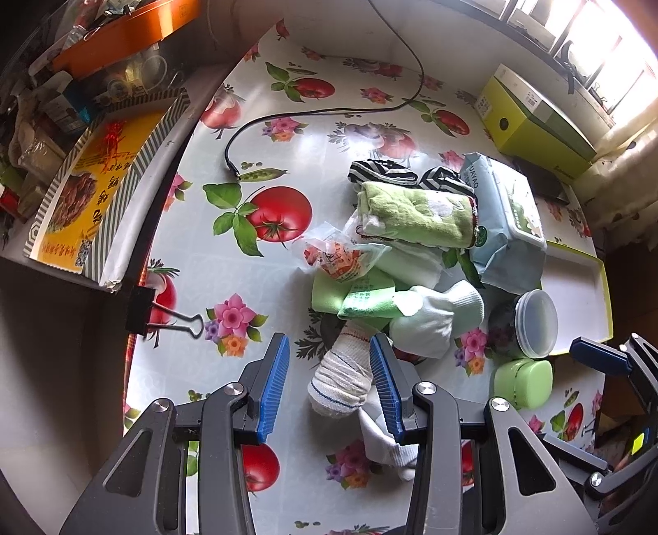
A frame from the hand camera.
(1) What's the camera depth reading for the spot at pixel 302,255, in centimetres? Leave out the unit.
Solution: 22.3
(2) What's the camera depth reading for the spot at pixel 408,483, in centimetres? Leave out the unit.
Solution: 18.4
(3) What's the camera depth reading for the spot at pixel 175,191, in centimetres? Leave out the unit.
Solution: 24.1
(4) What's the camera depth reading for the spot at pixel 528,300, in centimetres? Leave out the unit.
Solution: 18.9
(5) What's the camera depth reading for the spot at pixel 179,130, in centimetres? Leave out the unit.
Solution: 29.3
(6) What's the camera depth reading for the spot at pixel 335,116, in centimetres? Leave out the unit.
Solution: 31.2
